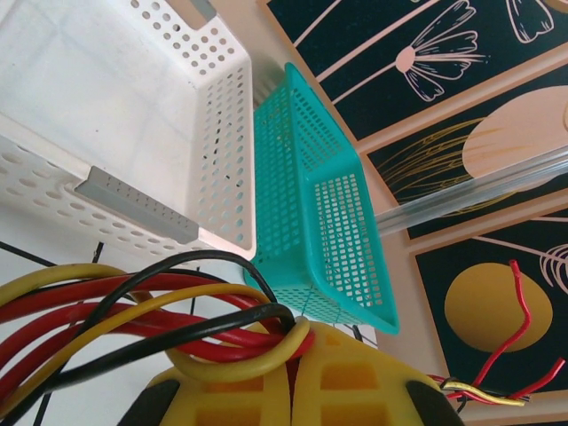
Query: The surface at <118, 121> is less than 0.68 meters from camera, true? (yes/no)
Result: Yes
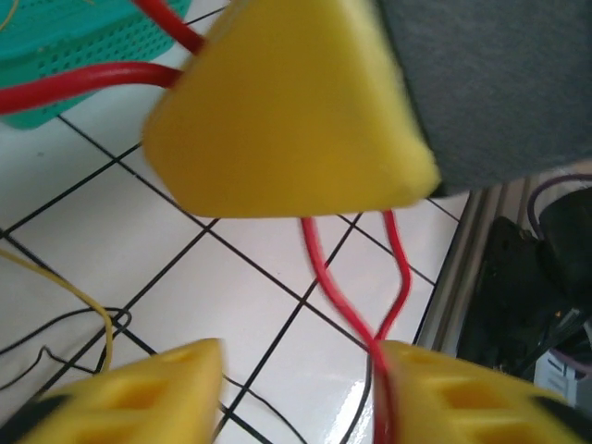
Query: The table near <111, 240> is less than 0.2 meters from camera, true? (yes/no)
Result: No
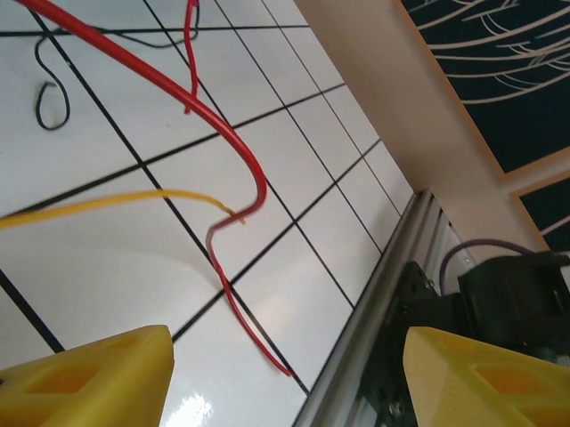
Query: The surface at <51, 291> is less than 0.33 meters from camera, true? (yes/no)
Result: Yes
